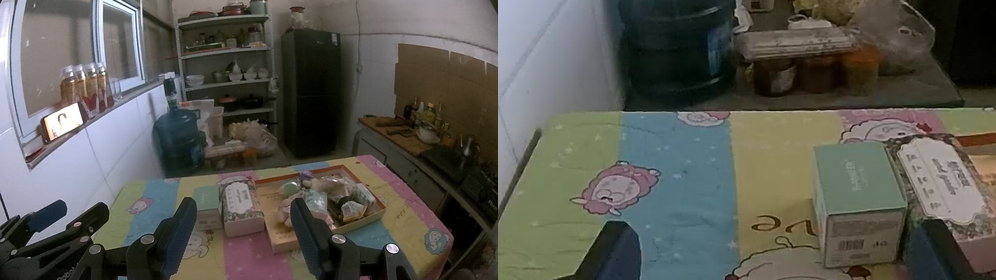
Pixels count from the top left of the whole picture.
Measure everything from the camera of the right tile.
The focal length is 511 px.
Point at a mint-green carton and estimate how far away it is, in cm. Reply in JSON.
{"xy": [856, 200], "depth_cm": 39.1}
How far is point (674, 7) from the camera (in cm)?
104.9
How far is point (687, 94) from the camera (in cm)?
115.0
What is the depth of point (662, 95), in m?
1.145
